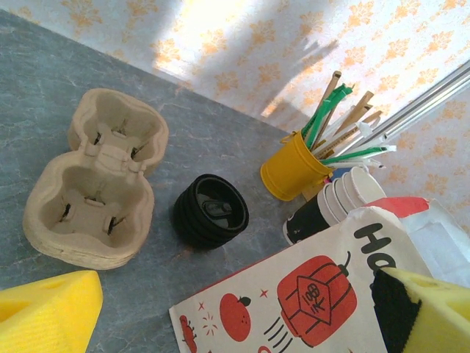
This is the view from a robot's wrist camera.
Q: Is the yellow straw pot located at (292,169) positioned nearer to the camera than the brown pulp cup carrier, or farther away from it? Answer with closer or farther.
A: Farther.
Q: The brown pulp cup carrier is the destination. Which way should the yellow straw pot located at (292,169) be pushed: left or right?
A: Left.
Q: In this gripper camera view, is the brown pulp cup carrier narrow enough to fit between fingers that open to 8 inches?
A: Yes.
